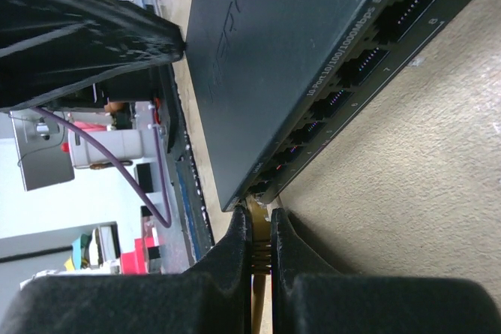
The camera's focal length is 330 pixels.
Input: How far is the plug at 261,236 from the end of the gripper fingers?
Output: 3.9 cm
